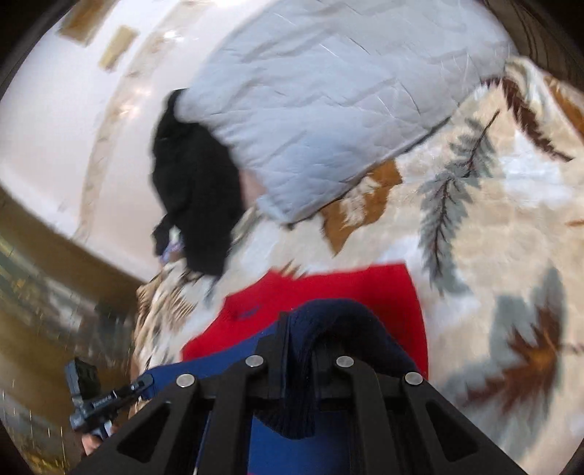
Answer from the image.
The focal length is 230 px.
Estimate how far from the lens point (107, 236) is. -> The depth is 93.5 centimetres.
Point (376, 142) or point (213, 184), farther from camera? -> Point (213, 184) lies farther out.
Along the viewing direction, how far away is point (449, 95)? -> Around 17.2 centimetres.
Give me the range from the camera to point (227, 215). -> I'd estimate 45.5 centimetres.
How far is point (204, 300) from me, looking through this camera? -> Around 43.0 centimetres.
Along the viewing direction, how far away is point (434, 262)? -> Roughly 17.5 centimetres from the viewpoint.
